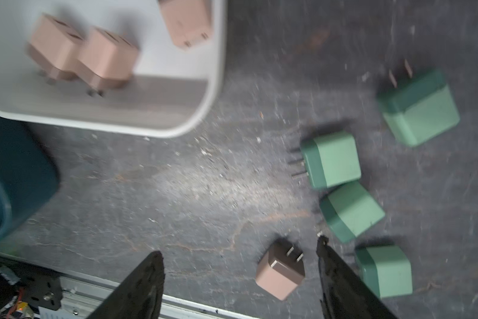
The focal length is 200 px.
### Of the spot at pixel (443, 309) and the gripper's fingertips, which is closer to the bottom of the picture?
The spot at pixel (443, 309) is closer to the bottom edge than the gripper's fingertips.

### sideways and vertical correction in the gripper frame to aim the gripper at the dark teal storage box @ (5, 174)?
Shift 26.0 centimetres left and 3.1 centimetres down.

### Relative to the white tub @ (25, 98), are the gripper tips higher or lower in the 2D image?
The gripper tips are lower in the 2D image.

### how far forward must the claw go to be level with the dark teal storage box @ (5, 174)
Close to 12.5 centimetres.

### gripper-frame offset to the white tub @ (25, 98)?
Shift 22.0 centimetres left, 4.3 centimetres up and 14.3 centimetres forward.

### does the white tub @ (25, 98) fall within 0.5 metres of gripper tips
Yes.

